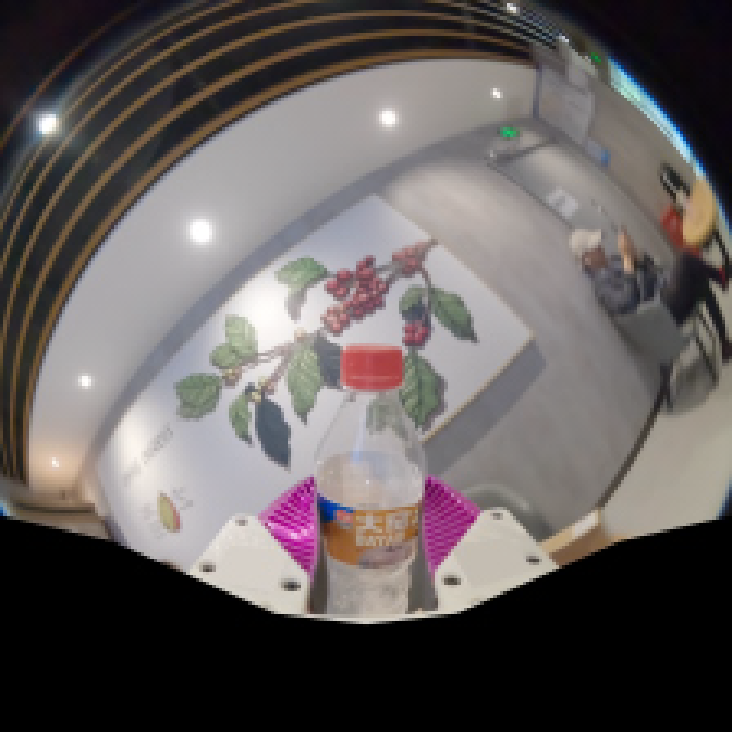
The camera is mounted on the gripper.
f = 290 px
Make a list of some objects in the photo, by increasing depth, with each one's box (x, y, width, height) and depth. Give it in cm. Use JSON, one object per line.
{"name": "gray chair", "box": [461, 484, 91, 58], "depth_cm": 88.4}
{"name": "white cap", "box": [569, 229, 36, 29], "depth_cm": 116.3}
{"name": "coffee plant wall picture", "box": [176, 239, 301, 228], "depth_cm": 131.7}

